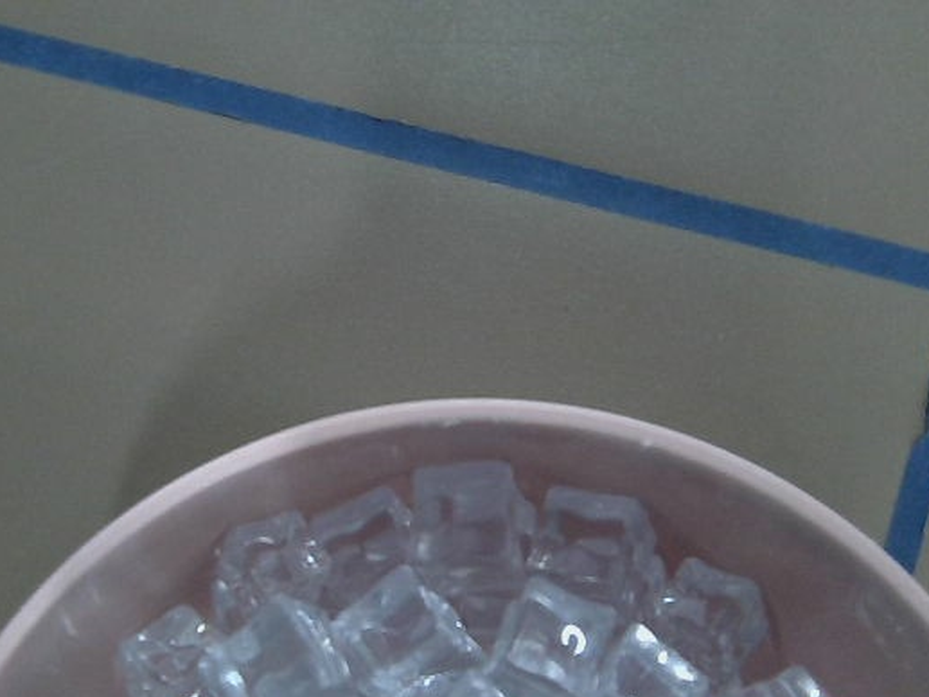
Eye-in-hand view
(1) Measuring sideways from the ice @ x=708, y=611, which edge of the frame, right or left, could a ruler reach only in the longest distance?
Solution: left
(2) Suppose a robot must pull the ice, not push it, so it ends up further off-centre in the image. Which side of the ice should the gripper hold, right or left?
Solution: right
